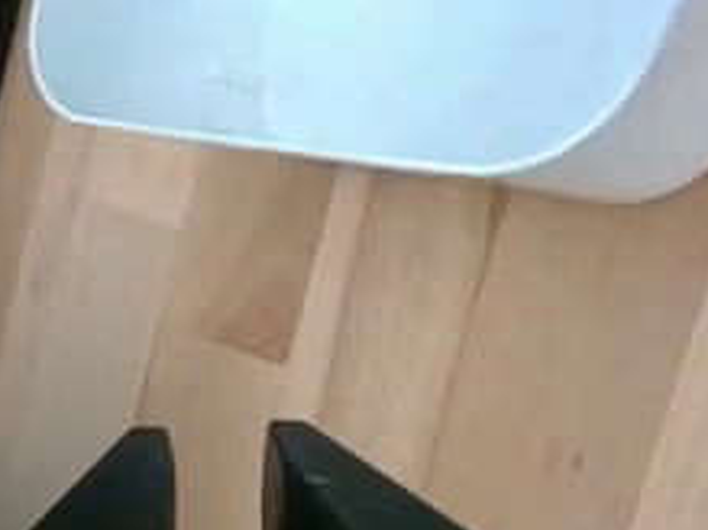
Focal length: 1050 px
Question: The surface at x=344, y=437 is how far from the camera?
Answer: Estimated at 10.9 in.

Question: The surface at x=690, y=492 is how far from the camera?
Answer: Estimated at 9.3 in.

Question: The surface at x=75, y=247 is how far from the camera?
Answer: Estimated at 13.2 in.

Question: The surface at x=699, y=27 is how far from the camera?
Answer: Estimated at 7.5 in.

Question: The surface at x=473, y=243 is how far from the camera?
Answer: Estimated at 10.5 in.

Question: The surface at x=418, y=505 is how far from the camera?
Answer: Estimated at 3.5 in.

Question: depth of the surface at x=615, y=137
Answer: The surface at x=615, y=137 sits about 7.2 in away.

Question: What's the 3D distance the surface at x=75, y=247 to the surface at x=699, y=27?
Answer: About 8.2 in apart.

